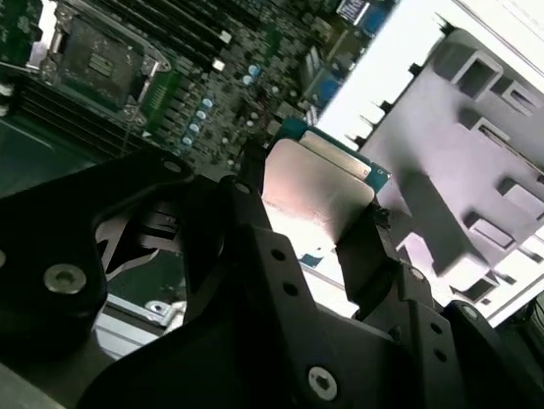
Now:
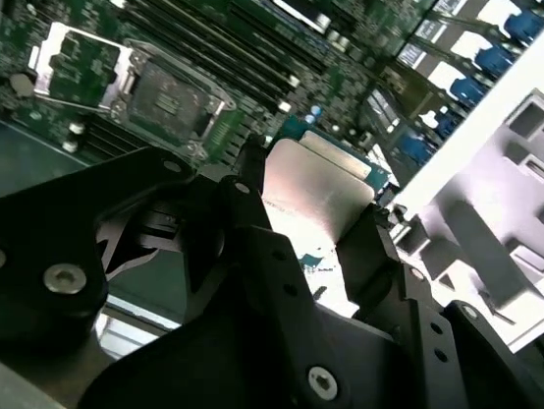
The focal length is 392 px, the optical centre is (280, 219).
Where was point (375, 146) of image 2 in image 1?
[312, 104]
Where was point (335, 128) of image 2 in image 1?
[275, 89]
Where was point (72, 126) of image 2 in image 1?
out of view
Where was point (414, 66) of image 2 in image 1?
[356, 22]
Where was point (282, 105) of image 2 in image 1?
[216, 64]
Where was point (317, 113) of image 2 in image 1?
[255, 74]
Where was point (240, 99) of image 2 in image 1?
[175, 60]
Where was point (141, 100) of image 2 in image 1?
[72, 61]
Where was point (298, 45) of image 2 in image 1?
[232, 1]
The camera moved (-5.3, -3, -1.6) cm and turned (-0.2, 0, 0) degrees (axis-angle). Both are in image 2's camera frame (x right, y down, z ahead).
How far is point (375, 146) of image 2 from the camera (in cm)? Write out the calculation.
In image 1: (312, 104)
Lens distortion: small
With the camera's turn undone = (312, 104) rotated by (0.2, 0, 0) degrees = (312, 103)
Disparity in x = 312 − 375 = -63 px
Pixels from centre = 312 − 280 = 32 px
Depth = (focal length × move right − pixels from centre × move ahead) / disparity = (392 × (-5.3) − 32 × (-1.6)) / (-63) = (-2077.6 − (-51.2)) / (-63) = -2026.4 / (-63) = 32.2 cm
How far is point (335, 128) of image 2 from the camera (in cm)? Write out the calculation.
In image 1: (275, 89)
Lens distortion: small
With the camera's turn undone = (275, 89) rotated by (0.2, 0, 0) degrees = (275, 87)
Disparity in x = 275 − 335 = -60 px
Pixels from centre = 275 − 280 = -5 px
Depth = (focal length × move right − pixels from centre × move ahead) / disparity = (392 × (-5.3) − (-5) × (-1.6)) / (-60) = (-2077.6 − 8) / (-60) = -2085.6 / (-60) = 34.8 cm
